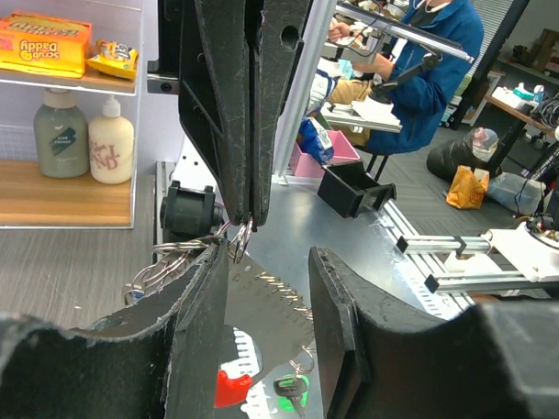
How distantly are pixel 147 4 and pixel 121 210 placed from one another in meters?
0.36

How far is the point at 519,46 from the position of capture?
4.35m

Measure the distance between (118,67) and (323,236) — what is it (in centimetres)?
48.3

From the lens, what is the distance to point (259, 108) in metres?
0.15

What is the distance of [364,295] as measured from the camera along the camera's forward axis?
0.292 ft

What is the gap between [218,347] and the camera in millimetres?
119

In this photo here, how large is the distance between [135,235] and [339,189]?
0.44 m

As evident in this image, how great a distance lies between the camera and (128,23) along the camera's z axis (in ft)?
2.01

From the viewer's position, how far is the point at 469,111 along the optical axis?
434.2cm

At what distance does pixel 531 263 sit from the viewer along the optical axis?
0.79 m

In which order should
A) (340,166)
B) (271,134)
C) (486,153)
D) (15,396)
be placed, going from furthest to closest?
(486,153) > (340,166) > (271,134) > (15,396)

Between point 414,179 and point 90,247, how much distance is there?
9.460 feet

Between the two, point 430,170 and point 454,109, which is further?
point 454,109

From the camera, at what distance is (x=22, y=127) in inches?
26.14

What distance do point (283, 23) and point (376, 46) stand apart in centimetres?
85.9

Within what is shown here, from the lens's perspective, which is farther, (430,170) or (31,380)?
(430,170)

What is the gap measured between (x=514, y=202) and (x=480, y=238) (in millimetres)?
2536

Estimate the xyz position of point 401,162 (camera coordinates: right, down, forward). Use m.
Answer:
(1.110, -0.426, 3.273)

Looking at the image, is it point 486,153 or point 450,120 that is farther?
point 450,120

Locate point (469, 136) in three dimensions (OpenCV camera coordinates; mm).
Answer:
(1542, -596, 2906)

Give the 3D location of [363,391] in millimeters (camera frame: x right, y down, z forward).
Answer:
(15, 34, 67)

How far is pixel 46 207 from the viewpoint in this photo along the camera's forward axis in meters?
0.61

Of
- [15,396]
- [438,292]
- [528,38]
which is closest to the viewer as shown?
[15,396]
